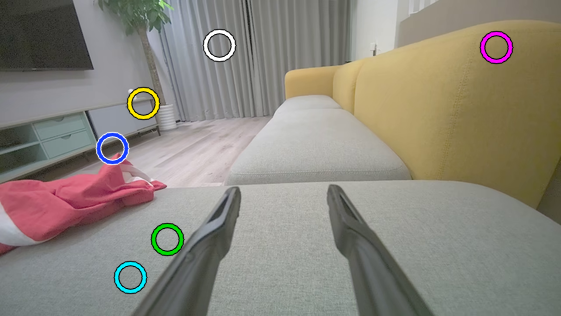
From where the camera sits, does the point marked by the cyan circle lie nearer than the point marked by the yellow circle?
Yes
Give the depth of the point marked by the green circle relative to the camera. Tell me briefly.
I'd say 30.8 cm.
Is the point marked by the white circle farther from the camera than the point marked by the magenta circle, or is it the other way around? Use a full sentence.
That would be the point marked by the white circle.
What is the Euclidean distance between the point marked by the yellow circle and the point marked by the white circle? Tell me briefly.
It comes to 155.6 cm.
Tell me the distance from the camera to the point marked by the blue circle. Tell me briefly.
About 249.1 cm from the camera.
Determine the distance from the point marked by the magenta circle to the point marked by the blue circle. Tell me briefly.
About 318.4 cm apart.
